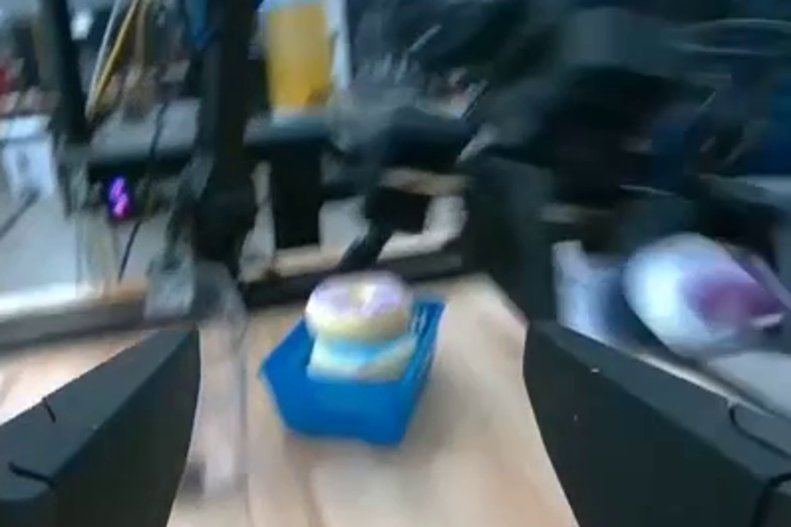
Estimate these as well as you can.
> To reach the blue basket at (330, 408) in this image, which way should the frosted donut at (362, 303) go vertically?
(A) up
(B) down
(B)
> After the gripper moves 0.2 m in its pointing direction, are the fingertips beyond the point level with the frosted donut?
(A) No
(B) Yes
(A)
